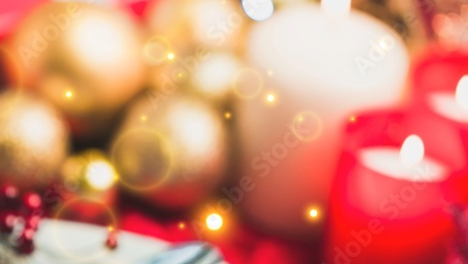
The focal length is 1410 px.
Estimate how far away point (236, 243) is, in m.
0.661
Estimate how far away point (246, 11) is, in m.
0.715
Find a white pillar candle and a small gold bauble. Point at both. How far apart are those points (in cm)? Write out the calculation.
White pillar candle: at (310, 104), depth: about 64.4 cm
Small gold bauble: at (78, 61), depth: about 66.6 cm
Difference in the image plane: about 10.9 cm
Depth difference = 66.6 - 64.4 = 2.2 cm
Straight-line distance = sqrt(difference in the image plane^2 + depth difference^2) = sqrt(10.9^2 + 2.2^2) = 11.1 cm
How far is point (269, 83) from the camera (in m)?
0.651
